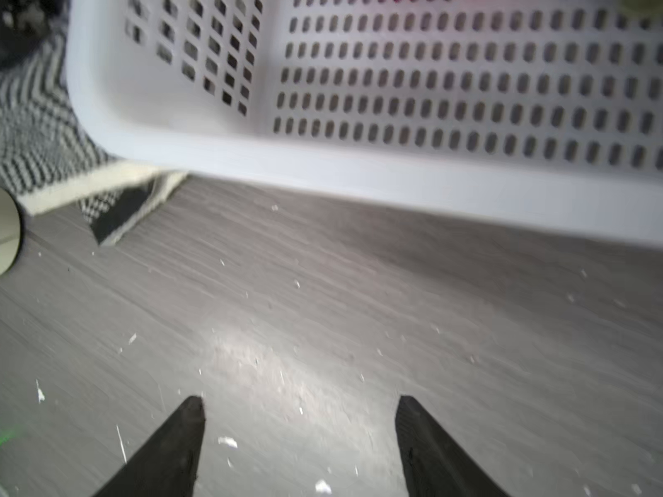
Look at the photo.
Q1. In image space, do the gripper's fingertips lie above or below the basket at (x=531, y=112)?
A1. below

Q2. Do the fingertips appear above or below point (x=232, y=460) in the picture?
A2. above

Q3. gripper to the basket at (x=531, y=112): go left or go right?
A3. right

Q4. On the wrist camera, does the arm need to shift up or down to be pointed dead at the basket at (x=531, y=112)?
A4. up

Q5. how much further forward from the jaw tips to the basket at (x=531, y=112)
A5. 10.6cm

